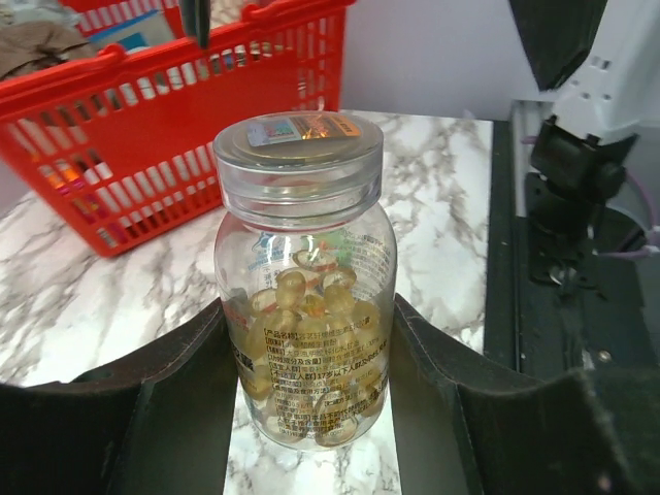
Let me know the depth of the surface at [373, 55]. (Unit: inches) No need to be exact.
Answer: I'd estimate 28 inches.
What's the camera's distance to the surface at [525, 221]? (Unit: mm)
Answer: 522 millimetres or so.
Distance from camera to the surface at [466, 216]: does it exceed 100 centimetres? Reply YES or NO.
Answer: NO
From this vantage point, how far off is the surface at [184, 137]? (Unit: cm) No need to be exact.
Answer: The surface at [184, 137] sits about 47 centimetres away.
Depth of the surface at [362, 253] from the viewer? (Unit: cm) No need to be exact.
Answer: 10 centimetres.
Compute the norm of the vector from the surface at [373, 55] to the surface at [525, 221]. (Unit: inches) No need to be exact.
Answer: I'd say 16 inches.
